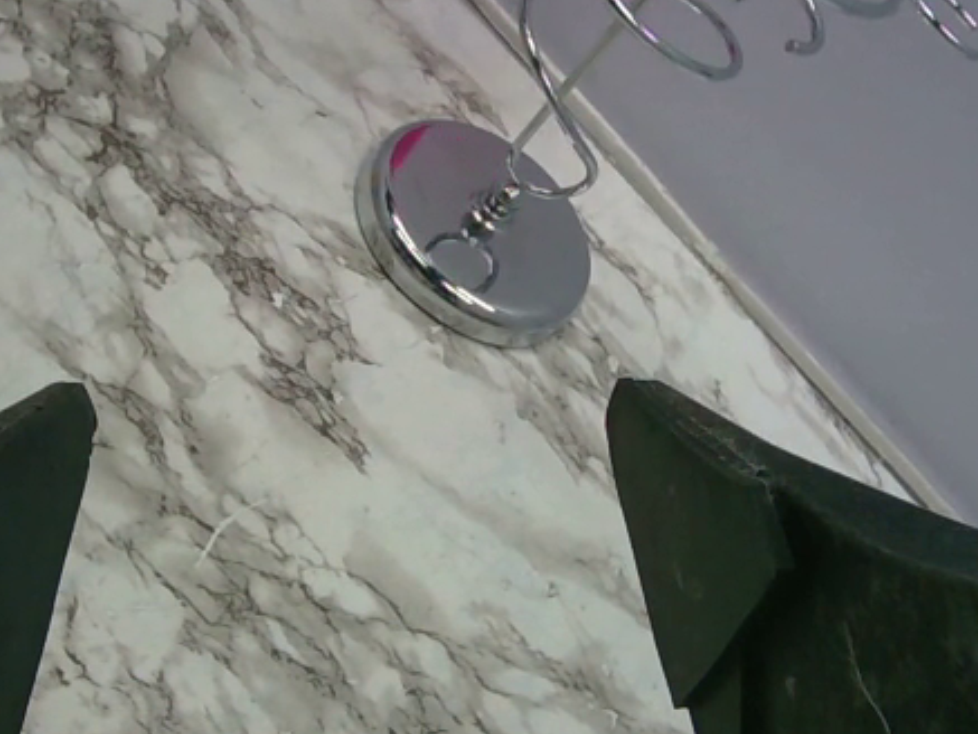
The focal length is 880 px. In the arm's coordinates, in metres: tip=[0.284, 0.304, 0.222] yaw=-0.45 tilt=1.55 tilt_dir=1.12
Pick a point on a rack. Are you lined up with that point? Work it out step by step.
Rack: pixel (471, 229)
Spot straight below the gripper: (89, 688)
Error right in the picture ≈ 0.151 m
Error up in the picture ≈ 0.245 m
Picture right, in the arm's axes = (cos(yaw), sin(yaw)) = (cos(-0.45), sin(-0.45)) = (0.900, -0.435)
Picture up, in the arm's axes = (-sin(yaw), cos(yaw)) = (0.435, 0.900)
Move = error right × picture right + error up × picture up = 0.151 × (0.900, -0.435) + 0.245 × (0.435, 0.900) = (0.242, 0.155) m
Goal = tip + move = (0.284, 0.304) + (0.242, 0.155) = (0.526, 0.459) m
Length of the move = √(0.242² + 0.155²) = 0.287 m
Lined up (within 0.02 m)? 0.287 ≥ 0.02, so no
